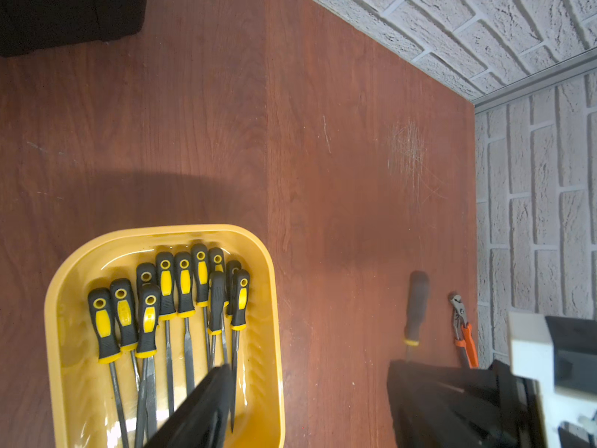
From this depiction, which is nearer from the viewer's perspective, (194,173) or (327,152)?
(194,173)

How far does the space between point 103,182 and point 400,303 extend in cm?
46.5

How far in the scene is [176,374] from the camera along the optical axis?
0.873ft

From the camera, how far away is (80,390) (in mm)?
206

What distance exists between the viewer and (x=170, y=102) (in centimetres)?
27.8

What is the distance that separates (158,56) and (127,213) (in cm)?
15.8

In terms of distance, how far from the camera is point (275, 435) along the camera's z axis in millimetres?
257

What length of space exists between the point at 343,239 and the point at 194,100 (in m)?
0.261

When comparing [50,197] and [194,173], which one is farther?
[194,173]

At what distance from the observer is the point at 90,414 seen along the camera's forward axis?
219 millimetres

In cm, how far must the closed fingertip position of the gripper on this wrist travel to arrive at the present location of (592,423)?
17.9

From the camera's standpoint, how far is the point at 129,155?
0.845 ft

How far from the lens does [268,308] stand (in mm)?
261

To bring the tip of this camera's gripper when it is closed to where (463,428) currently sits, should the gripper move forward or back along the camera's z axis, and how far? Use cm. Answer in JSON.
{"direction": "back", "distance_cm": 3.5}

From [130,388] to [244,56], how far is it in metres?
0.365

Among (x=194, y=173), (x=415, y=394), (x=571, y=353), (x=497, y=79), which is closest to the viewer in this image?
(x=415, y=394)

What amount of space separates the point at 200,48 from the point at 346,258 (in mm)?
319

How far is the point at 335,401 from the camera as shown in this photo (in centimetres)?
37.2

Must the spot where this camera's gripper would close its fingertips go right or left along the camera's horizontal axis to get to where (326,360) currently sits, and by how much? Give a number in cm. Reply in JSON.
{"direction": "right", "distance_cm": 3.7}

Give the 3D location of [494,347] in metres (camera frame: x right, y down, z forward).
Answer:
(0.525, 0.309, 0.632)

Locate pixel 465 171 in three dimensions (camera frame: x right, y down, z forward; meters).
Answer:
(0.427, -0.125, 0.615)

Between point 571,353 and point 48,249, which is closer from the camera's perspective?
point 571,353

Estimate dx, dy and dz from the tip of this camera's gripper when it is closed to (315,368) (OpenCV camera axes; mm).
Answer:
(20, 143, 262)

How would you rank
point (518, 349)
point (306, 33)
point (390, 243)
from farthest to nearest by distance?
point (390, 243) > point (306, 33) > point (518, 349)

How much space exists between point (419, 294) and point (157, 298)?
0.456 meters

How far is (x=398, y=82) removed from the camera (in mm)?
484

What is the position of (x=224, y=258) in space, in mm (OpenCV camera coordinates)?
(-81, 36, 283)
